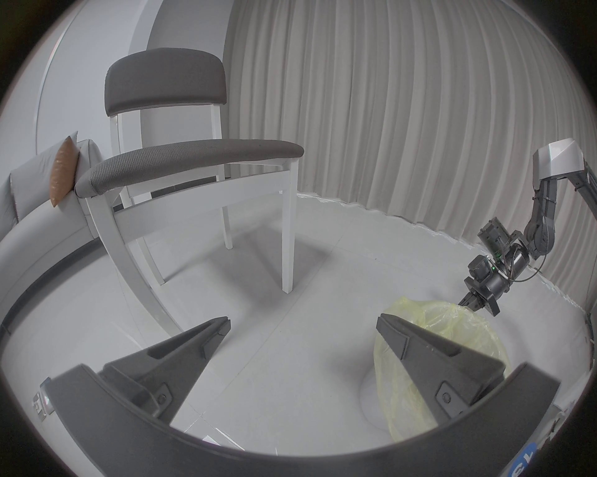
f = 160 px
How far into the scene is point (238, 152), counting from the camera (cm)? 19.2 centimeters
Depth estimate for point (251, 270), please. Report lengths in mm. 611 millimeters
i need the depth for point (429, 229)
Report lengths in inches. 41.5 inches
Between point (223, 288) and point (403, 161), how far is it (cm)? 133.2 centimeters
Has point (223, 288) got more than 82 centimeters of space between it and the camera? no
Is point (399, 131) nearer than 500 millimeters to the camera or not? no
